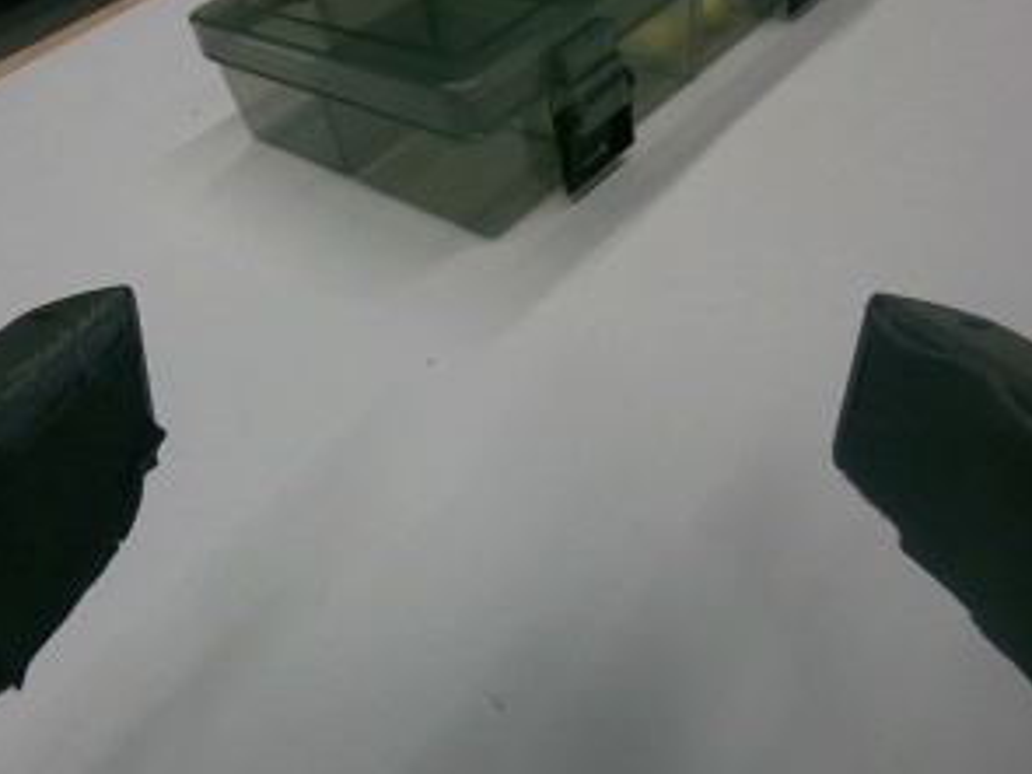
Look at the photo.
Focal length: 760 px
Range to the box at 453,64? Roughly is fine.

It's about 18cm away.

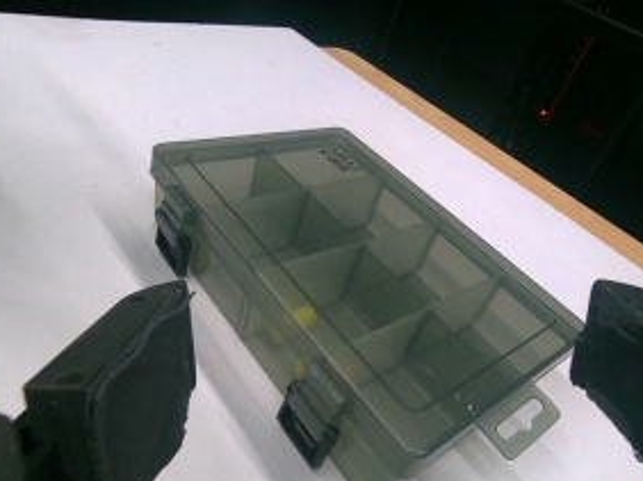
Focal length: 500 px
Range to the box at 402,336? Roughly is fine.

It's about 22cm away.

